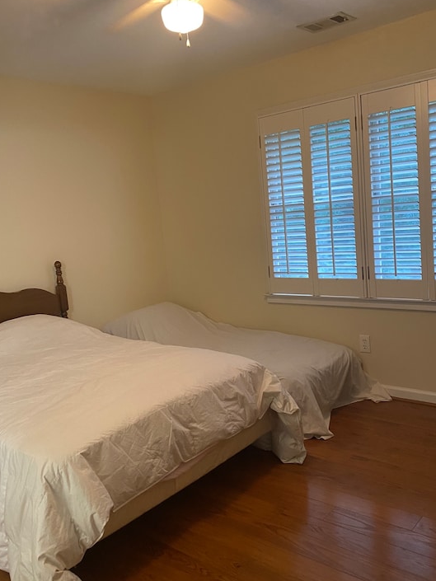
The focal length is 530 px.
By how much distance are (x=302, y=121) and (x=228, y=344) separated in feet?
5.45

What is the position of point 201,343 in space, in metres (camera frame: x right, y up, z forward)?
(-0.12, -0.39, 3.92)

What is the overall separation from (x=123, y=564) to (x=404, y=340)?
2.23 meters

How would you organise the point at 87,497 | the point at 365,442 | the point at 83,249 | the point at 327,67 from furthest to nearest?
1. the point at 83,249
2. the point at 327,67
3. the point at 365,442
4. the point at 87,497

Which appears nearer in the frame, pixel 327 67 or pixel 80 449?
pixel 80 449

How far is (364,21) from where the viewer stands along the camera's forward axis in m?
3.12

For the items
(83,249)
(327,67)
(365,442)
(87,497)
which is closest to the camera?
(87,497)

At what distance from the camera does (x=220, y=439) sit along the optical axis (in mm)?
2408

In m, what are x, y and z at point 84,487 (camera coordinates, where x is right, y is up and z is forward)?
(-0.45, -0.66, 1.79)

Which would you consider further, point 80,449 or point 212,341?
point 212,341

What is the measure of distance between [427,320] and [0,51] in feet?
10.1

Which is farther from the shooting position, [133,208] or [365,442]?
[133,208]

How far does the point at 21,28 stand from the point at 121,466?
2.33 metres

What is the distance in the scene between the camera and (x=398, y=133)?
3.26 metres

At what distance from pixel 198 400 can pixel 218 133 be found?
2.58 meters

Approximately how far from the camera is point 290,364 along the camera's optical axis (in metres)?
3.25

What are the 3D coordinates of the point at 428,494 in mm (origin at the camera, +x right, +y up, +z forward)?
(970, -939, 2417)

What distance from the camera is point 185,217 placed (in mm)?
4586

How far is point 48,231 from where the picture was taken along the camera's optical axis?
155 inches

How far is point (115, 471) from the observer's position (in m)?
1.96

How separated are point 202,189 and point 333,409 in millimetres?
2088

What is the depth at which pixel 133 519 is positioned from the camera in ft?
7.15

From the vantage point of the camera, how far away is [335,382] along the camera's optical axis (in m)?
3.40
